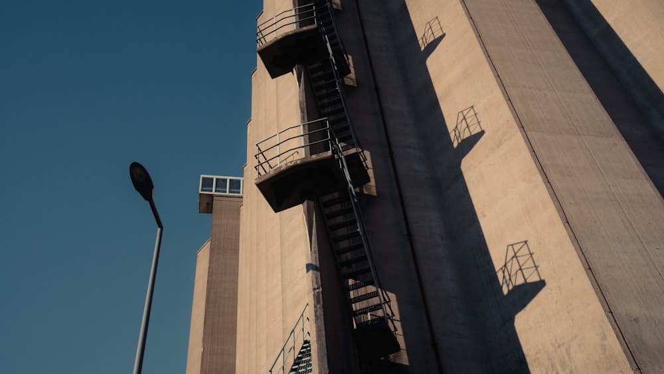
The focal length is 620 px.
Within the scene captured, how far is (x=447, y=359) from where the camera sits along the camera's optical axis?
17203mm

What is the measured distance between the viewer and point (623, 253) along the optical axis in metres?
15.5

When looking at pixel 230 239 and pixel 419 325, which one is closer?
pixel 419 325

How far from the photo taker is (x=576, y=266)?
15.4 meters

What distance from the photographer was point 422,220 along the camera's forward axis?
2055 centimetres

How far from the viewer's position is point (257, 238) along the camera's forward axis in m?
22.1

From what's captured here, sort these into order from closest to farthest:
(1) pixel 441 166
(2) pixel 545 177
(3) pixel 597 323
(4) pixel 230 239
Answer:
1. (3) pixel 597 323
2. (2) pixel 545 177
3. (1) pixel 441 166
4. (4) pixel 230 239

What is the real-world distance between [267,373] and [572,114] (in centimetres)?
1227

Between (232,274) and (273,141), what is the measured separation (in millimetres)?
9453

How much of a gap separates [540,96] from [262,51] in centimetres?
964

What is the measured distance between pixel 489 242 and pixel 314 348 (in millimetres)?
8047

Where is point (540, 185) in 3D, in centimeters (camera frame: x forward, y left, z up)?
(1731, -584, 6)

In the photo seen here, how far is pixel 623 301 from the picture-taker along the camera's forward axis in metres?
14.5

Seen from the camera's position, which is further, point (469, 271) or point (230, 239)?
point (230, 239)

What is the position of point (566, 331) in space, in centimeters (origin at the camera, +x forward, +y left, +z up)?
(1513, -574, -353)

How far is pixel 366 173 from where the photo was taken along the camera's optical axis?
19.9 metres

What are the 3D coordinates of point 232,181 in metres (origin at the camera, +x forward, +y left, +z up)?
(35.97, 5.83, 0.31)

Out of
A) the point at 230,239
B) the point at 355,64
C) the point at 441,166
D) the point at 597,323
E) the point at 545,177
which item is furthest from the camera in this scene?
the point at 230,239

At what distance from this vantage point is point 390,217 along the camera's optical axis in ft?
66.9

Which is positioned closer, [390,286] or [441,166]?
[390,286]

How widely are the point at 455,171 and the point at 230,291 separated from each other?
13.7 metres

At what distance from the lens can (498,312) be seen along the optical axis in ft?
57.5

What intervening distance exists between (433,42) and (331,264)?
515 inches
